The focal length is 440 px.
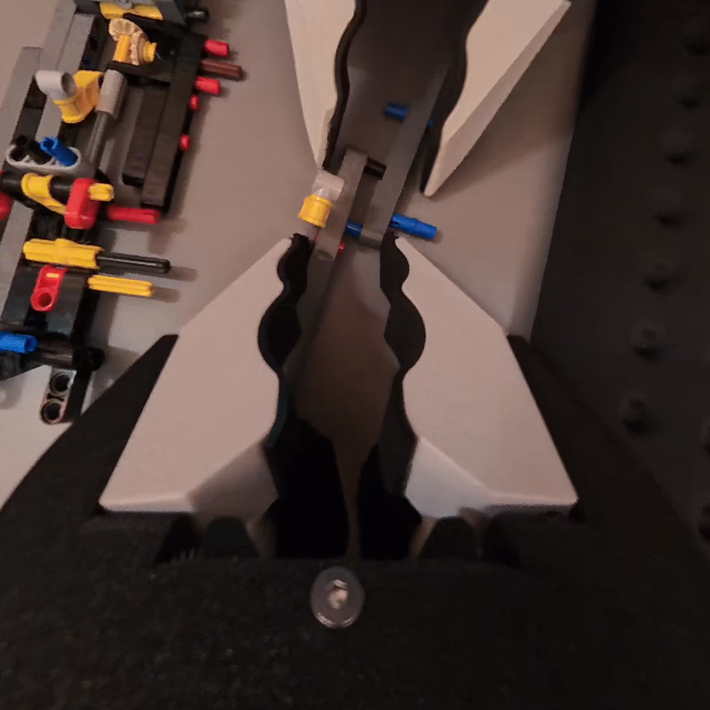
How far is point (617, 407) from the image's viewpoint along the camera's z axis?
0.424 feet

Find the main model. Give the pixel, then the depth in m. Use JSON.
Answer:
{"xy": [73, 167], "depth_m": 0.119}

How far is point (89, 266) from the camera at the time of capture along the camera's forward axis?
0.14 metres

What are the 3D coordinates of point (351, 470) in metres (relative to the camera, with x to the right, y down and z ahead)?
(-0.002, 0.035, 0.145)

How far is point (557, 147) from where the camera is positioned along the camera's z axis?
155 millimetres

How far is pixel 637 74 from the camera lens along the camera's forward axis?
5.45 inches

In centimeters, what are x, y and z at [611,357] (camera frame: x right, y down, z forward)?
(7.4, -0.1, 13.0)

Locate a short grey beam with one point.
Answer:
(334,223)

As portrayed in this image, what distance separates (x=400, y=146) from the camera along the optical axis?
0.15 metres

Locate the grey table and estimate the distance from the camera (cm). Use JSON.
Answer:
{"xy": [253, 10], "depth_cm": 15.2}

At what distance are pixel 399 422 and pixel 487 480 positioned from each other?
0.02 meters

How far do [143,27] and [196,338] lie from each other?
132 mm

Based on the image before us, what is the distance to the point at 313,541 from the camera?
14.1cm

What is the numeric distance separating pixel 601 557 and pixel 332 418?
0.09 metres

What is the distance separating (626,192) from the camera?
0.14 m

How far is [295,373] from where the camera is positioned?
5.69 inches

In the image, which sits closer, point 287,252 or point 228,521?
point 228,521

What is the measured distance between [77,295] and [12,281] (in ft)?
0.07
